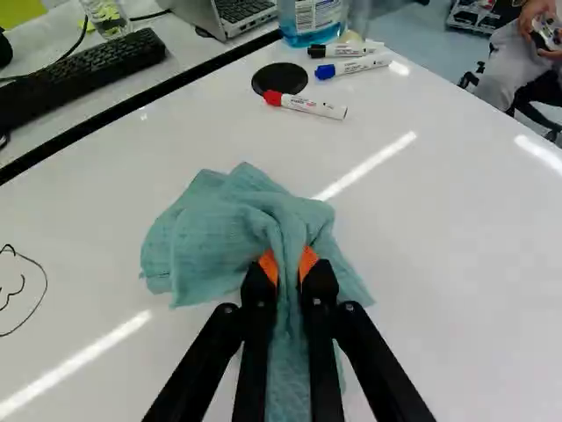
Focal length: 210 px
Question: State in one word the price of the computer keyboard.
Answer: Unknown

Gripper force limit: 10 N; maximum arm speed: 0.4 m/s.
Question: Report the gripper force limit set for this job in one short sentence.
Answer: The gripper force limit is 10 N.

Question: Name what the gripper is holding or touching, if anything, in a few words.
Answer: A teal cloth

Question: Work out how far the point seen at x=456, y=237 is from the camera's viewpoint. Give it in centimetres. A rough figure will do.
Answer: 21 cm

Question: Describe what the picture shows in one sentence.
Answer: A gripper reaches over a teal cloth on a glossy white surface, with three markers, a keyboard, part of a laptop, bottles and a seated person farther back.

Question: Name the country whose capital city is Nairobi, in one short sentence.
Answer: Nairobi is the capital of Kenya.

